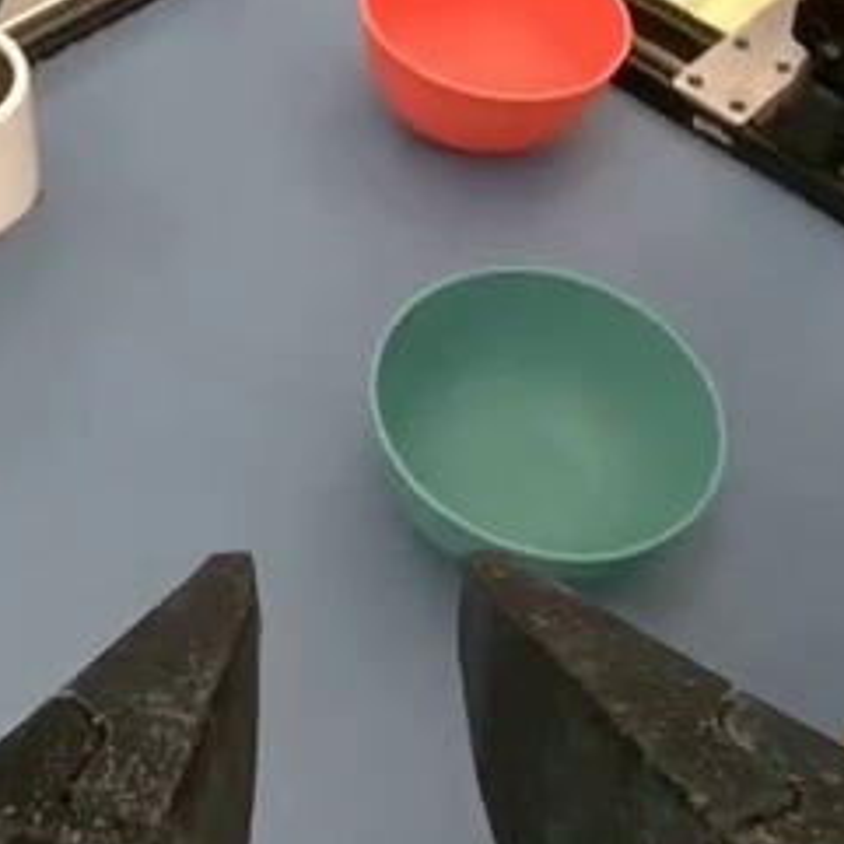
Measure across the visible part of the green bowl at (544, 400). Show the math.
Actual size ≈ 14.9 cm
Edges: (376, 425), (723, 425)
Apparent size = 723 - 376 = 347 px
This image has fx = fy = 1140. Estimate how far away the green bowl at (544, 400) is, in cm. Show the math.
Distance from the camera = focal length · actual size / apparent size = 1140 · 14.9 / 347 = 49.0 cm
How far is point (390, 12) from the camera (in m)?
0.656
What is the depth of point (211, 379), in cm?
55.6
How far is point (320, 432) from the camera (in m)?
0.544
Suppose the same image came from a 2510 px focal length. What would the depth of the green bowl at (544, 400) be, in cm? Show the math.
Distance from the camera = focal length · actual size / apparent size = 2510 · 14.9 / 347 = 107.8 cm
